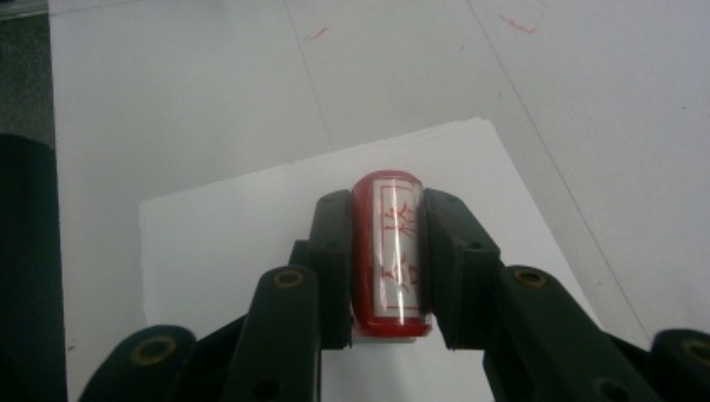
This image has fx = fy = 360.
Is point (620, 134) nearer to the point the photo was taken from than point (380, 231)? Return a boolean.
False

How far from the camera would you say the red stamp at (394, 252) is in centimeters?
In camera coordinates, the red stamp at (394, 252) has a depth of 8.9 centimeters.

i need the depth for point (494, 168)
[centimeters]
The distance from the camera to point (494, 168) is 15.5 centimeters.

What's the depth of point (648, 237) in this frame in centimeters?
Looking through the camera, point (648, 237) is about 14.9 centimeters away.

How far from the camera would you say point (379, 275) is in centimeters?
From the viewpoint of this photo, point (379, 275) is 8.7 centimeters away.

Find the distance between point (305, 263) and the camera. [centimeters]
The image puts point (305, 263) at a depth of 7.9 centimeters.

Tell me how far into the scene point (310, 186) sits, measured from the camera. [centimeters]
The range from the camera to point (310, 186) is 14.6 centimeters.

